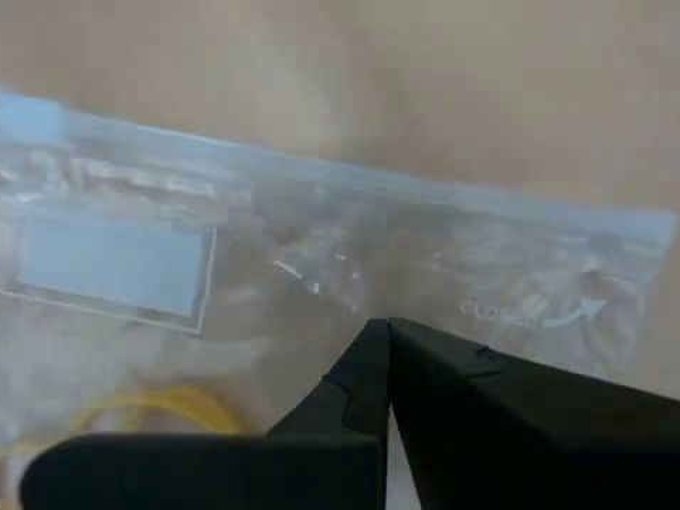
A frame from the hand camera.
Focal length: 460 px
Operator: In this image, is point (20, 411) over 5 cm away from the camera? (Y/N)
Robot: Y
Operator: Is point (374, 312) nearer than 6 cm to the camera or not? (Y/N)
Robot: N
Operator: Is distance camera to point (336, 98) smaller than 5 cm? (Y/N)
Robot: N
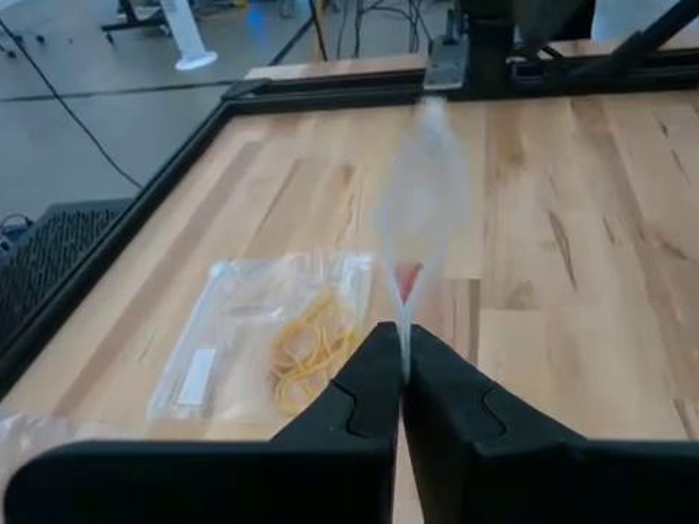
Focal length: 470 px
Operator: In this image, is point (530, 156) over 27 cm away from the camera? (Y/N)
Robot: Y
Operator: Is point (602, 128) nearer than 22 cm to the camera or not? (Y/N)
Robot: N
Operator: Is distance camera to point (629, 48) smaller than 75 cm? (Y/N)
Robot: Y
